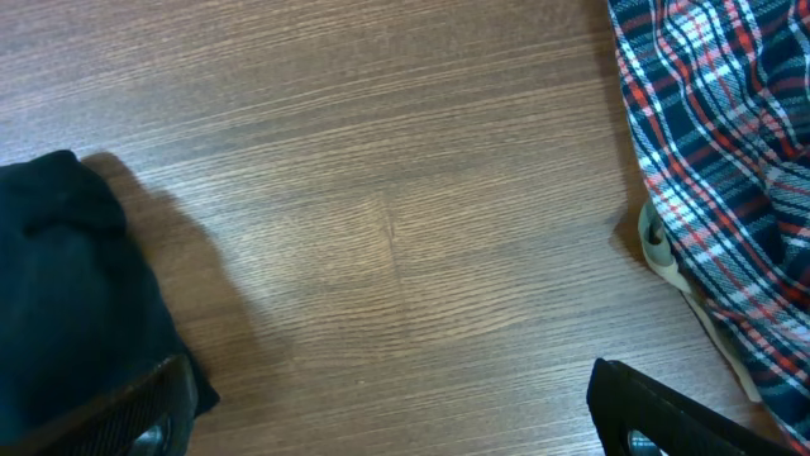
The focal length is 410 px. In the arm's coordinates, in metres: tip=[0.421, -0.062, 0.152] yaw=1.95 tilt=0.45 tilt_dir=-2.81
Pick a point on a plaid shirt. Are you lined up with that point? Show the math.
Plaid shirt: at (713, 55)
Spot straight below the gripper: (396, 290)
Gap right in the picture ~ 0.189 m
Gap up in the picture ~ 0.142 m
Picture right, in the arm's axes = (cos(yaw), sin(yaw)) = (cos(1.95), sin(1.95)) = (-0.370, 0.929)
Picture up, in the arm's axes = (-sin(yaw), cos(yaw)) = (-0.929, -0.370)
Move = gap right * picture right + gap up * picture up = 0.189 * (-0.370, 0.929) + 0.142 * (-0.929, -0.370) = (-0.202, 0.123) m
Target = tip + move = (0.421, -0.062) + (-0.202, 0.123) = (0.219, 0.061) m
Length of the move = sqrt((-0.202)**2 + 0.123**2) = 0.237 m
Lined up (within 0.02 m)? 0.237 >= 0.02, so no
